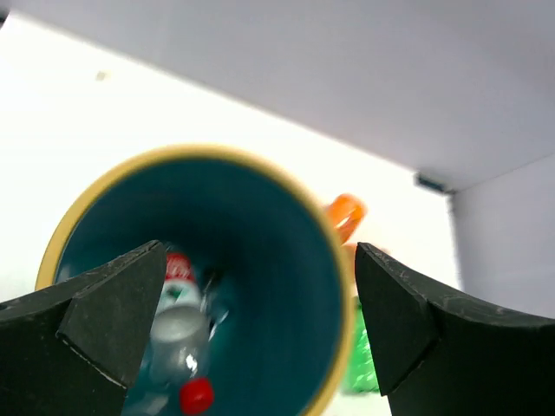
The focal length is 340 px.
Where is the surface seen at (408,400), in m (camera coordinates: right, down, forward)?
(0.037, 0.050, 0.089)

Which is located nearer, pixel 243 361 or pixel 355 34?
pixel 243 361

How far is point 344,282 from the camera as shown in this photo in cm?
31.3

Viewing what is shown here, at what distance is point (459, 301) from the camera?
3.21 inches

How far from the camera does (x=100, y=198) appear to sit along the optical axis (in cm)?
24.8

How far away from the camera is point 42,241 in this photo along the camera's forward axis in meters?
0.456

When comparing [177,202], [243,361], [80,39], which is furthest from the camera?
[80,39]

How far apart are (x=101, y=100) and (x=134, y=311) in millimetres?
542

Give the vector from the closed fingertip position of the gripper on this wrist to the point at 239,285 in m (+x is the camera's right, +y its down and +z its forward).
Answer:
(-0.039, 0.089, 0.337)

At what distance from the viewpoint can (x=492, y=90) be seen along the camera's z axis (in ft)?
1.980

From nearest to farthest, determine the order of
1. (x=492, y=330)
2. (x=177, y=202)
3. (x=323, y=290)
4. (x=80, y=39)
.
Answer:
1. (x=492, y=330)
2. (x=323, y=290)
3. (x=177, y=202)
4. (x=80, y=39)

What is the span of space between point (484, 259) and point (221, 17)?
2.551 ft

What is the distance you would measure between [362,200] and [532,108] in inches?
13.99

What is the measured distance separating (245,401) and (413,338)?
0.989ft

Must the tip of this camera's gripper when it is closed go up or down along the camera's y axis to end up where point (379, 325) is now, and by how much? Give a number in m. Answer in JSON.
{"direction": "down", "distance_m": 0.022}

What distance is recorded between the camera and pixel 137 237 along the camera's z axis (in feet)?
1.311

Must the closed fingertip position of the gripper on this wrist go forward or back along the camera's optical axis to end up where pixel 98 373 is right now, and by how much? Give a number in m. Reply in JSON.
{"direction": "back", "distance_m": 0.056}

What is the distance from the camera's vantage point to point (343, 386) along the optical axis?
1.889 feet

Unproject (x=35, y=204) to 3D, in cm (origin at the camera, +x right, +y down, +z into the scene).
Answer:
(-32.6, -1.0, 46.6)

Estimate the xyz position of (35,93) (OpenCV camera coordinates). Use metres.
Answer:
(-0.359, -0.181, 0.514)

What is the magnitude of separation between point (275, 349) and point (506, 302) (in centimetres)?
63.8

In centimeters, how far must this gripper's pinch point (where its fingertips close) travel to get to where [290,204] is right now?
18.9

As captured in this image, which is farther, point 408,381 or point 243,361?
point 243,361

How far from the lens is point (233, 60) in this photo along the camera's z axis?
1.932 ft

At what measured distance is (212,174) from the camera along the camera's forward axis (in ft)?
1.063

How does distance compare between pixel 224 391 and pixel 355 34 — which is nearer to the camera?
pixel 224 391

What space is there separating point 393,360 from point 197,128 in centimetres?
57.8
